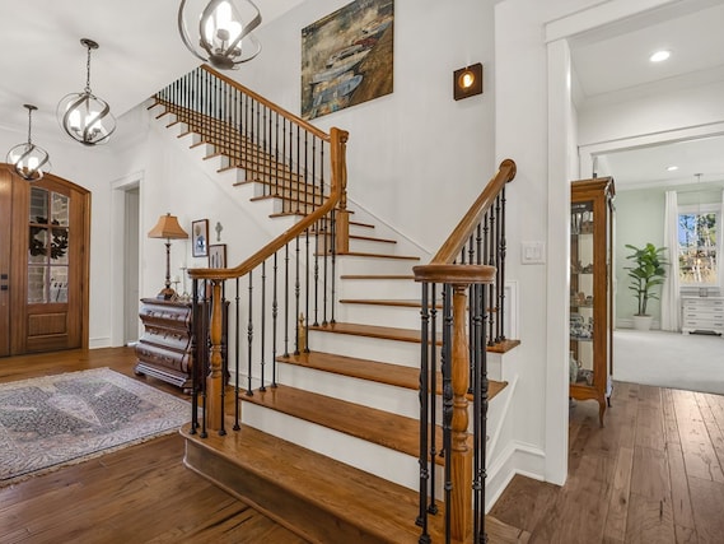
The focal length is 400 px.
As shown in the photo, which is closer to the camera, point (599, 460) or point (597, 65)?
point (599, 460)

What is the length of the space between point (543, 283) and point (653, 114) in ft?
9.57

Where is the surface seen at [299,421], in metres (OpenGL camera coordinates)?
(-0.33, -0.79, -2.14)

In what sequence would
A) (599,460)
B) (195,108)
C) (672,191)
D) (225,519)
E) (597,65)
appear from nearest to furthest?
(225,519) < (599,460) < (597,65) < (195,108) < (672,191)

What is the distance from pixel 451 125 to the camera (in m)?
3.72

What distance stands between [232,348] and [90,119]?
7.72 feet

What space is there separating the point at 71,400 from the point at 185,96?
13.4 feet

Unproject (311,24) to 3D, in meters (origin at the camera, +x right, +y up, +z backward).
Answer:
(-0.63, 3.02, -4.92)

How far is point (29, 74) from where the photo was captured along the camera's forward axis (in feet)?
11.7

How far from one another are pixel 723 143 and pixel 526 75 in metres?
4.78

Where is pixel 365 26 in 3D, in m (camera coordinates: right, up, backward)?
(0.04, 2.68, -4.41)

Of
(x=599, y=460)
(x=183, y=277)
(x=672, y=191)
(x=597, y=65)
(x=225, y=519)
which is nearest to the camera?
(x=225, y=519)

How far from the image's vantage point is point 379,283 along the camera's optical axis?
123 inches

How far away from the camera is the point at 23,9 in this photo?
262cm

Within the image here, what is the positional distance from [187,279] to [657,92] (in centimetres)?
530

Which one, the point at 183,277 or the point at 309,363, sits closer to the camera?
the point at 309,363

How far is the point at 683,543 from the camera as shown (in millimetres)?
1671

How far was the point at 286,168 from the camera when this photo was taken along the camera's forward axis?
5074 mm

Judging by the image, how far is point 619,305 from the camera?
8065 mm

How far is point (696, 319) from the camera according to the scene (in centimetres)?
729

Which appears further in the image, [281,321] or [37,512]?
[281,321]

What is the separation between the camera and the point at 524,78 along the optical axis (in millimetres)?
2270

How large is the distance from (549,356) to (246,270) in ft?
5.66
